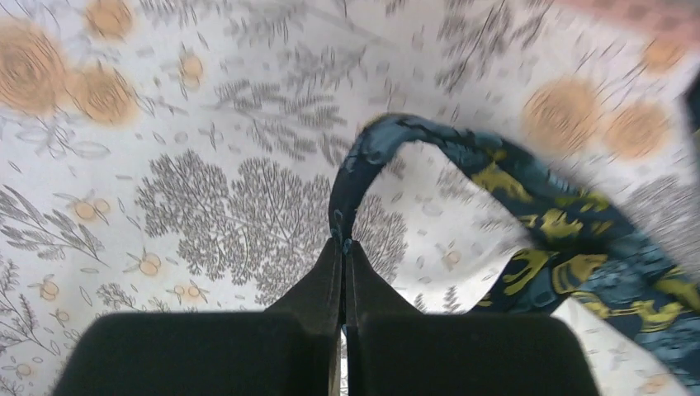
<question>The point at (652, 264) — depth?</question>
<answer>~196 mm</answer>
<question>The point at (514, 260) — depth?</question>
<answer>~203 mm</answer>
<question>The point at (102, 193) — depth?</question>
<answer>~200 mm</answer>
